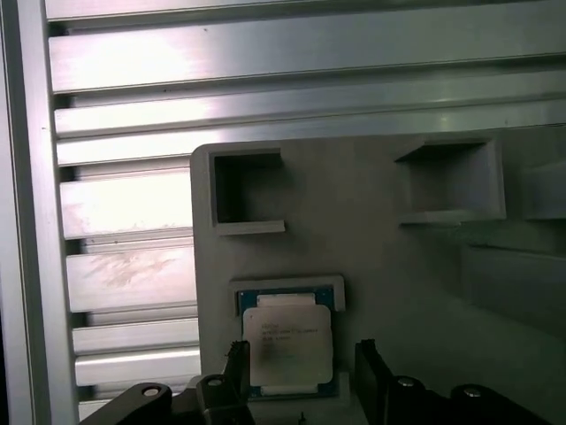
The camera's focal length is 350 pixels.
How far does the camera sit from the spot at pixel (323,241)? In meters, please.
0.184 m
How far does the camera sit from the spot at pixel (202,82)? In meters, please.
0.191 m
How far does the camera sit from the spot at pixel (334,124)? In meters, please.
0.192 m
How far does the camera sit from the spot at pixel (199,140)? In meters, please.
0.191 m
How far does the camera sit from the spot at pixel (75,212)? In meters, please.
0.189 m
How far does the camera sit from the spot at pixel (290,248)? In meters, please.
0.184 m
